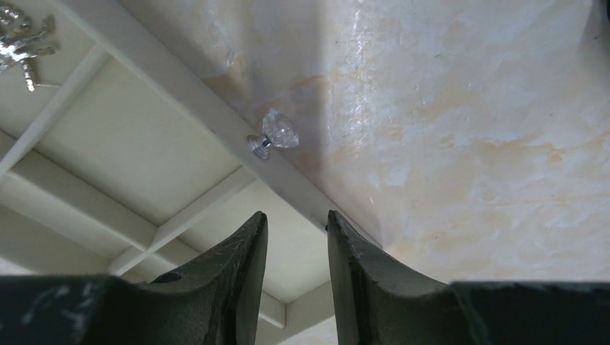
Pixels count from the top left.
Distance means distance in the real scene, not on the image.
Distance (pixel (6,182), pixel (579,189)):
31.3 cm.
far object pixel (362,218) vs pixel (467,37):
Pixel (362,218).
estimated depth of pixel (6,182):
15.6 cm.
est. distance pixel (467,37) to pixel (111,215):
19.3 cm.
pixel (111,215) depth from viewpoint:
16.4 cm.
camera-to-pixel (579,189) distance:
17.9 cm.
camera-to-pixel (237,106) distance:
14.4 cm.
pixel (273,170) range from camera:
14.3 cm.
